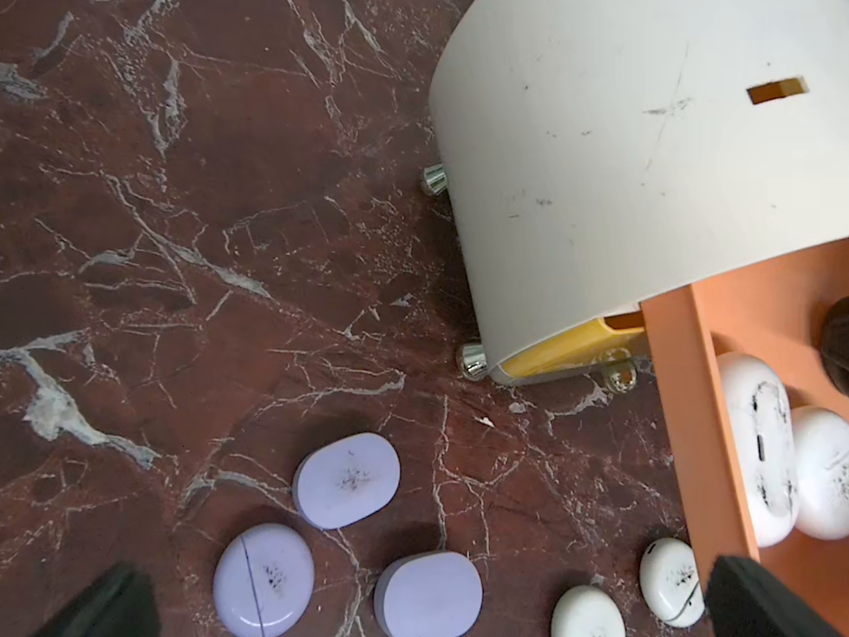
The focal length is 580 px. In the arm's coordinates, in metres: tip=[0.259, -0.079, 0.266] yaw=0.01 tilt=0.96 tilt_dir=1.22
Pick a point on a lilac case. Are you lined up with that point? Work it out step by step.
Lilac case: at (267, 571)
Spot straight below the gripper: (214, 539)
Offset right in the image: about 0.025 m
Offset up in the image: about -0.014 m
Image right, in the arm's axes = (cos(yaw), sin(yaw)) = (cos(0.01), sin(0.01)) = (1.000, 0.010)
Image up, in the arm's axes = (-sin(yaw), cos(yaw)) = (-0.010, 1.000)
Move = offset right * image right + offset up * image up = 0.025 * (1.000, 0.010) + (-0.014) * (-0.010, 1.000) = (0.025, -0.014) m
New position = tip + move = (0.259, -0.079) + (0.025, -0.014) = (0.284, -0.093) m
Distance to move = sqrt(0.025^2 + (-0.014)^2) = 0.029 m
Lined up (within 0.02 m)? 0.029 >= 0.02, so no
